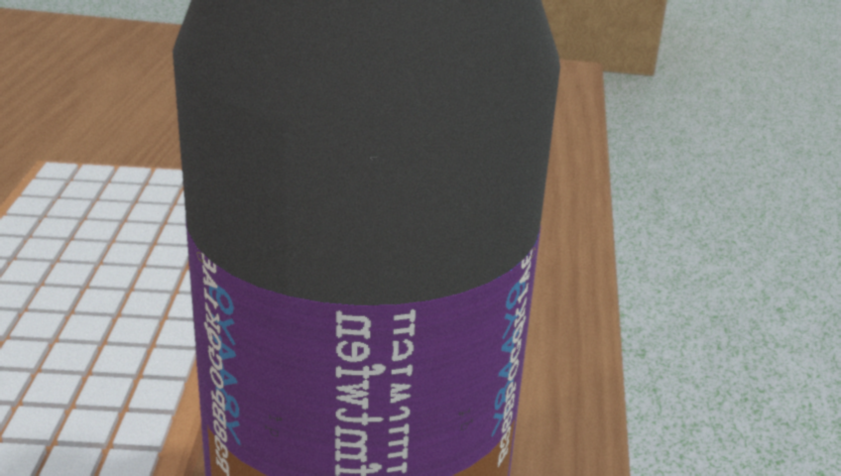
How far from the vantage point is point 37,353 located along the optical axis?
0.381 meters

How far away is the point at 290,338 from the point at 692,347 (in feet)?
5.196

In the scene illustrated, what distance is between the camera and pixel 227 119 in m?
0.174

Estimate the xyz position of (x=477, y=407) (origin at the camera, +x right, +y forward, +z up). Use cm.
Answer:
(1.2, 20.9, -3.5)

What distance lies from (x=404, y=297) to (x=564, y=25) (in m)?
2.670

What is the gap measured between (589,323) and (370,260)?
28.2 cm

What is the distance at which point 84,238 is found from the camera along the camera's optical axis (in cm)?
45.6

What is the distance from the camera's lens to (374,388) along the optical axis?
0.637ft

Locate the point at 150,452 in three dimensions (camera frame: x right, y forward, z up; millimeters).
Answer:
(-91, 338, -72)

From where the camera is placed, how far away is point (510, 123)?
0.583 ft

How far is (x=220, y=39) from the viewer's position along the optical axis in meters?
0.174

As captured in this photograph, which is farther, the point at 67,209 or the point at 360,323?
the point at 67,209

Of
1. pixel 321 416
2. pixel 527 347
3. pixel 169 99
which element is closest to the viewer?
pixel 321 416

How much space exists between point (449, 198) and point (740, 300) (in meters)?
1.747

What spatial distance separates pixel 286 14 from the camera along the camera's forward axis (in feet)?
0.545

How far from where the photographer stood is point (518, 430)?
38.2 cm

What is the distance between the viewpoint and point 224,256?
0.190 m

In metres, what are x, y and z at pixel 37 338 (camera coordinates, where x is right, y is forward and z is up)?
(-0.149, 0.391, -0.039)

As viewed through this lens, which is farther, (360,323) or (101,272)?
(101,272)

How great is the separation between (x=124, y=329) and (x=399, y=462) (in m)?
0.223

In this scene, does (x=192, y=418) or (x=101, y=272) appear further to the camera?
(x=101, y=272)

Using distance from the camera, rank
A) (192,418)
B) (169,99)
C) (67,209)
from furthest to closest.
(169,99) > (67,209) > (192,418)
